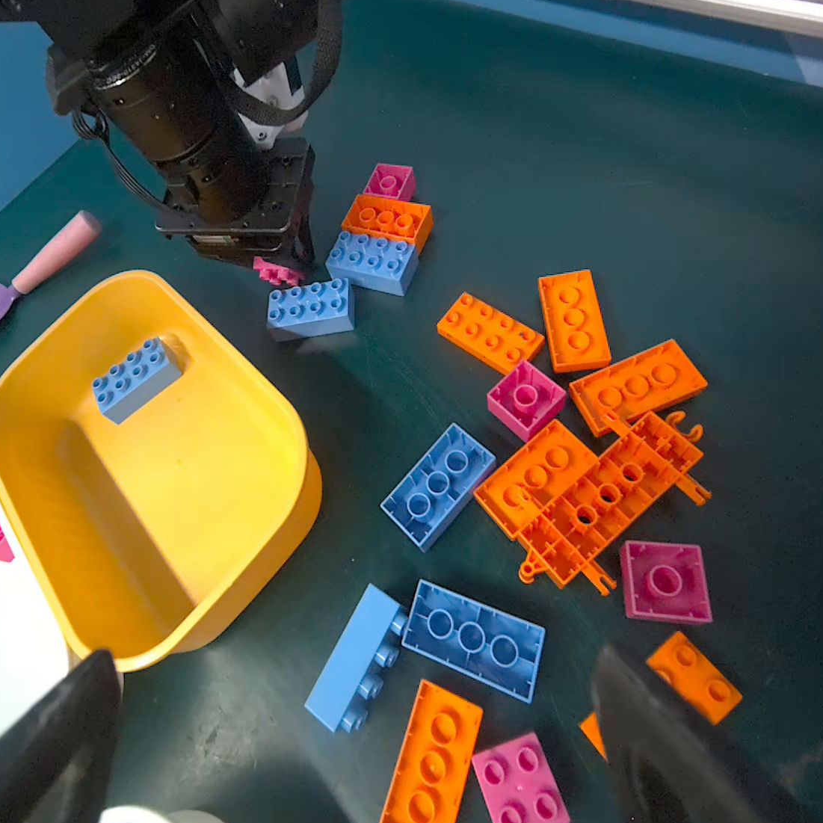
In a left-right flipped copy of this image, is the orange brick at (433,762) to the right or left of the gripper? left
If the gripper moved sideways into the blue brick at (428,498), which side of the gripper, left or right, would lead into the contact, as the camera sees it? right
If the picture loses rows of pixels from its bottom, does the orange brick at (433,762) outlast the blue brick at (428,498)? no
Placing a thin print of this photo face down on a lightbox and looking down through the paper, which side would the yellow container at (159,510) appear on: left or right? right
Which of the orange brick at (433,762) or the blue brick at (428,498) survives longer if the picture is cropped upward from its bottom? the blue brick
